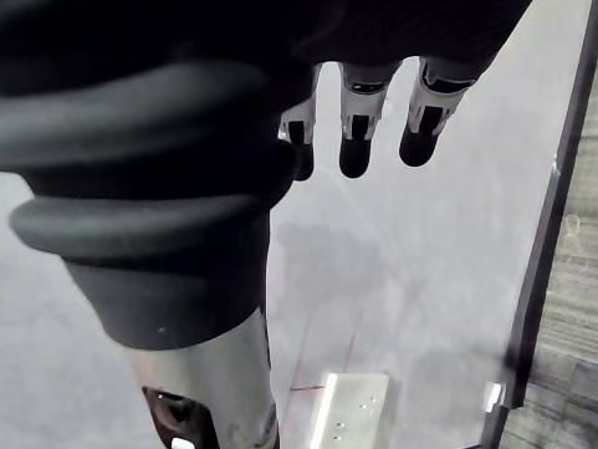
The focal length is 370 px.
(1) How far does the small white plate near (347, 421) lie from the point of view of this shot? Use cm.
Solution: 35.4
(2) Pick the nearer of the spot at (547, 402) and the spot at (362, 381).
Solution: spot at (362, 381)
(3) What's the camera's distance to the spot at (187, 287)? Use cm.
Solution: 6.1
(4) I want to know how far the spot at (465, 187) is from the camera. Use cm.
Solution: 45.4
